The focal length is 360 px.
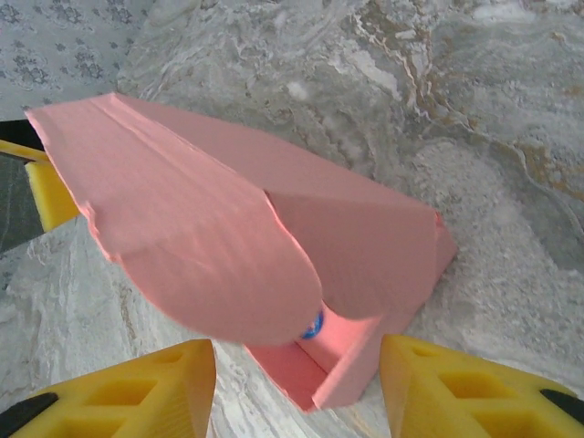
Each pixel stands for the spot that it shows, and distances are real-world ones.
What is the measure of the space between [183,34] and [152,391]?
1.764ft

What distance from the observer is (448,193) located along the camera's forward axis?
0.670 feet

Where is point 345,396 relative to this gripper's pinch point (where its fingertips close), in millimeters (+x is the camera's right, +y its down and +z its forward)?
(24, 51, 80)

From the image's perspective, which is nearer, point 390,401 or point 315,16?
point 390,401

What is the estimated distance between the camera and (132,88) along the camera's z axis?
53.6 centimetres

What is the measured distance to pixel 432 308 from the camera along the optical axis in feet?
0.617

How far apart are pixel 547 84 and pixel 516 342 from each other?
0.456ft

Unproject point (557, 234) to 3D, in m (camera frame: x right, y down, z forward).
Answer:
(0.125, 0.007, 0.167)

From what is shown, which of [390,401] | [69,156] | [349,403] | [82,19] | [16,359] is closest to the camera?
[390,401]

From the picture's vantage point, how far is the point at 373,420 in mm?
185

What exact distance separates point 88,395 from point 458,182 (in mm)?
199

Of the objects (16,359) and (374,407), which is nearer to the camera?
(374,407)

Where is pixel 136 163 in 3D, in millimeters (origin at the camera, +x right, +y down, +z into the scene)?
(-58, -21, 132)

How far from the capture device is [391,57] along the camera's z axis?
0.865 feet

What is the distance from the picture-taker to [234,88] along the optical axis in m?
0.372

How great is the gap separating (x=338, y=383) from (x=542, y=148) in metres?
0.158

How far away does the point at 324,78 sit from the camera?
0.299 metres

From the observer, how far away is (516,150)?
0.191 m

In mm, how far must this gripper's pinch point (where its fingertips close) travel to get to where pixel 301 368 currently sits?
124

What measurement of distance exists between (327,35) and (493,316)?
0.265m

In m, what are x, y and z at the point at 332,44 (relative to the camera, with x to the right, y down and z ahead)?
(0.034, -0.152, 0.307)

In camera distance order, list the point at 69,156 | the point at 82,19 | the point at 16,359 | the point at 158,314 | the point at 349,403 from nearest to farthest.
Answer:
the point at 69,156 < the point at 349,403 < the point at 158,314 < the point at 16,359 < the point at 82,19

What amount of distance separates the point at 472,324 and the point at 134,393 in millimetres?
159

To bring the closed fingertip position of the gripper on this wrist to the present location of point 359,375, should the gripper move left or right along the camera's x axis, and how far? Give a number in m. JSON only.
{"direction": "right", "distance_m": 0.031}

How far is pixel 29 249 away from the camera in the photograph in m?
0.555

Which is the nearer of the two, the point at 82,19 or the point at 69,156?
the point at 69,156

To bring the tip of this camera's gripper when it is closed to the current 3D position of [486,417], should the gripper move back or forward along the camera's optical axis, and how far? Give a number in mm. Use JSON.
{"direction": "back", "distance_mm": 35}
